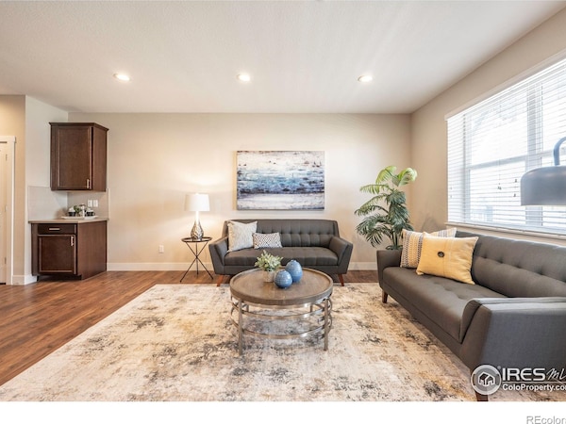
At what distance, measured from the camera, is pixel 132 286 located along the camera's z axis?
3.48 metres

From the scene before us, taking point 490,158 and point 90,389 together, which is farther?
point 490,158

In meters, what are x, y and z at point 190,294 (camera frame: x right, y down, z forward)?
(-1.14, 1.02, 3.16)

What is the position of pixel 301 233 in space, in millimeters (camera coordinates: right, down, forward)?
(299, 341, 4083)

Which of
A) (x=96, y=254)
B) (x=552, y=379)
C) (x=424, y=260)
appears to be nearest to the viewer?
(x=552, y=379)

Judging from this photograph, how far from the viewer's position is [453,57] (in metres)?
2.62

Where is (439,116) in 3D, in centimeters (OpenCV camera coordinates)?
(218, -134, 355)

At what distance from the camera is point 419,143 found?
4071 mm

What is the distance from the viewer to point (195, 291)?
3261 mm

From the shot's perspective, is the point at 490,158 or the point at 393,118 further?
the point at 393,118

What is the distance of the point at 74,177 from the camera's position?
401cm

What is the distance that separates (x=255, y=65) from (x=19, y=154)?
141 inches

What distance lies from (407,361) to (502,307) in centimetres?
76

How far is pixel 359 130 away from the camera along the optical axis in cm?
433

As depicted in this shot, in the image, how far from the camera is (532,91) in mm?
2231

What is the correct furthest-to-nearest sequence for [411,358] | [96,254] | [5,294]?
[96,254], [5,294], [411,358]

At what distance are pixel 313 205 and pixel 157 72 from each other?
9.27 feet

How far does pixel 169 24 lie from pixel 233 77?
977mm

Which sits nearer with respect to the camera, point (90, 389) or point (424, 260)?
point (90, 389)

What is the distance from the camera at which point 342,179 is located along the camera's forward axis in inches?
171

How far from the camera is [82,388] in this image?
1.55m

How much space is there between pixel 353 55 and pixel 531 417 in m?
2.90

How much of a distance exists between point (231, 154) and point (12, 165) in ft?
9.89
